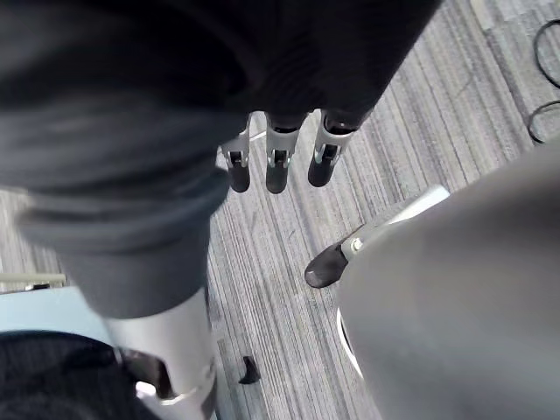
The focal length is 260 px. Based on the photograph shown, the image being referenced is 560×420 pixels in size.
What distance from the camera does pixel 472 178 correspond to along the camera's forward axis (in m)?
0.525

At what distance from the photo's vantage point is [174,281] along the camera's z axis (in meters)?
0.064

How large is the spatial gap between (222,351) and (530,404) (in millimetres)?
691

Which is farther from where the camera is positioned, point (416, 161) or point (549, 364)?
point (416, 161)

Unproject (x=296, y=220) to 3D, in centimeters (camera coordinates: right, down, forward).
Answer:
(5.7, -0.2, 62.7)

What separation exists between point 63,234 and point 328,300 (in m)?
0.597

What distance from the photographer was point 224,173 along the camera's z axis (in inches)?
2.56

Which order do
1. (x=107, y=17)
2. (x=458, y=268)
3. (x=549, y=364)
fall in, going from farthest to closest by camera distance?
(x=458, y=268) → (x=549, y=364) → (x=107, y=17)

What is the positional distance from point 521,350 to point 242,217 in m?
0.618

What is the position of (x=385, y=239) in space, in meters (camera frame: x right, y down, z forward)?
(0.061, 0.010, 0.142)

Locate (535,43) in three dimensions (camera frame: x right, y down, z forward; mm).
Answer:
(520, -350, 502)

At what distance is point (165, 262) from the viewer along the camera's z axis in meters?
0.060

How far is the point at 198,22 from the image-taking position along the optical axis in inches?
1.67

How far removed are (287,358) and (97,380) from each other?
0.593 m

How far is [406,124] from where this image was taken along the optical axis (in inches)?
22.21

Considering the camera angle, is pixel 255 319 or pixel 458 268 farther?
pixel 255 319

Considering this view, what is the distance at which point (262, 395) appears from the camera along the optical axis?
2.086ft

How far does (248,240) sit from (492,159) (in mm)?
539

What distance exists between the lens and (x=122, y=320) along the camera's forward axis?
0.064 meters

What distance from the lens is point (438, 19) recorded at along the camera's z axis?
0.553 metres

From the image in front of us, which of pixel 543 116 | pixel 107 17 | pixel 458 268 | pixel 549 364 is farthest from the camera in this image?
pixel 543 116

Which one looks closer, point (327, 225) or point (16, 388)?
point (16, 388)

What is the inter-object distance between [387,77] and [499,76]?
657 mm
